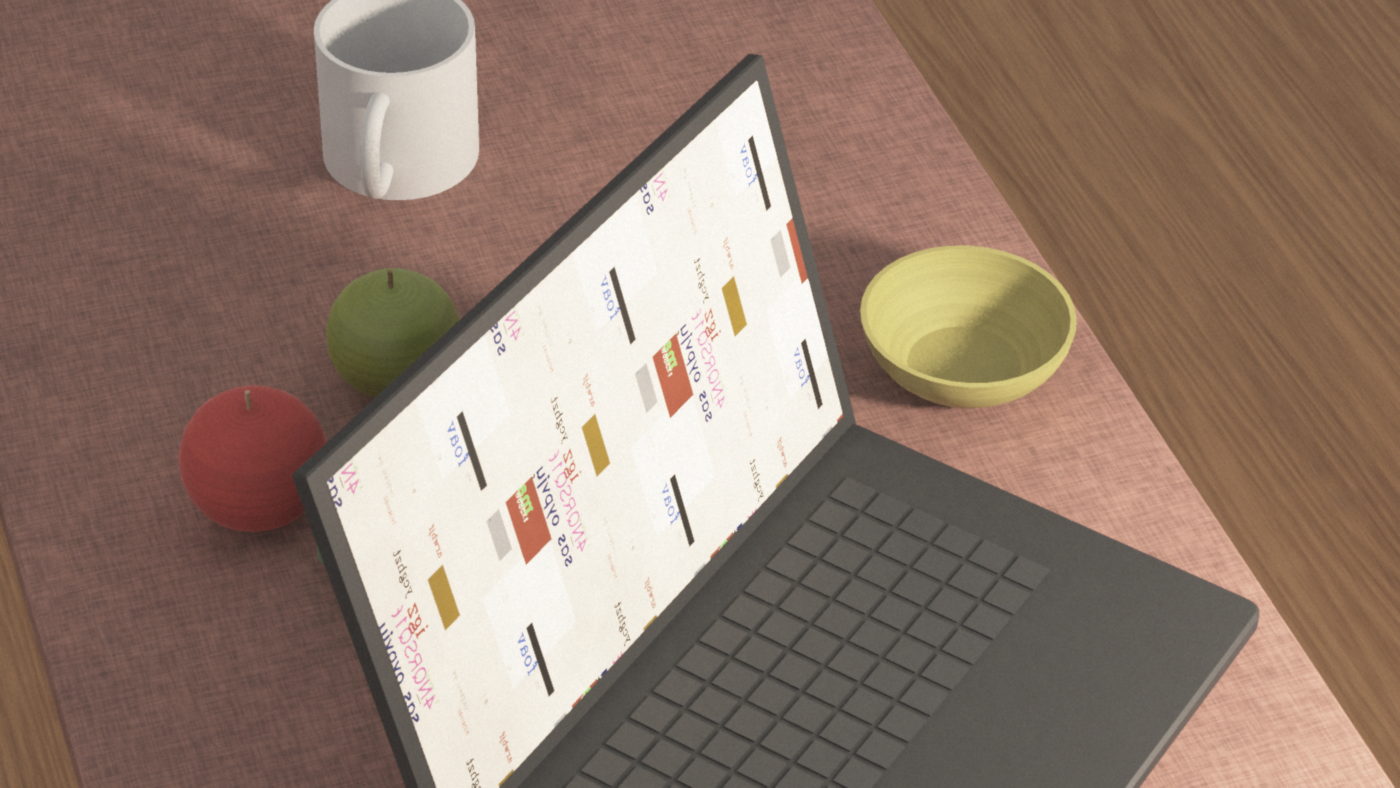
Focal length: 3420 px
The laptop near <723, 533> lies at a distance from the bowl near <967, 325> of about 0.22 m.
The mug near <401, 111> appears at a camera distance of 1.78 m.
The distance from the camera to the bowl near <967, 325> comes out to 1.74 m.
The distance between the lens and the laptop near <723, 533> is 1.60 m.
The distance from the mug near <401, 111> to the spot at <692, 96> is 0.19 m.
